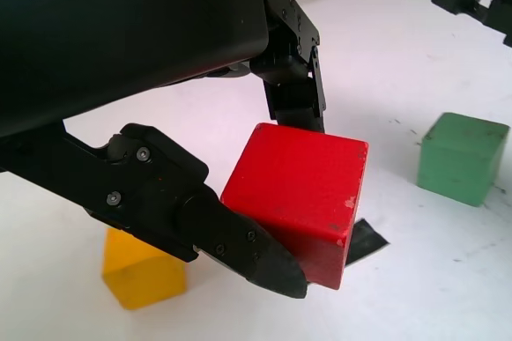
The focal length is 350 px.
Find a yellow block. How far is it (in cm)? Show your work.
Location: (143, 275)
Edge pixels: (102, 259), (175, 296)
Apparent span = √((175 − 102)² + (296 − 259)²) = 82 px
Real span ≈ 5.6 cm
Distance from the camera = focal length × real span / apparent span = 350 × 5.6 / 82 = 23.9 cm
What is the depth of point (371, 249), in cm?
23.2
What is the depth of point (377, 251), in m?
0.23
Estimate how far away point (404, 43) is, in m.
0.42
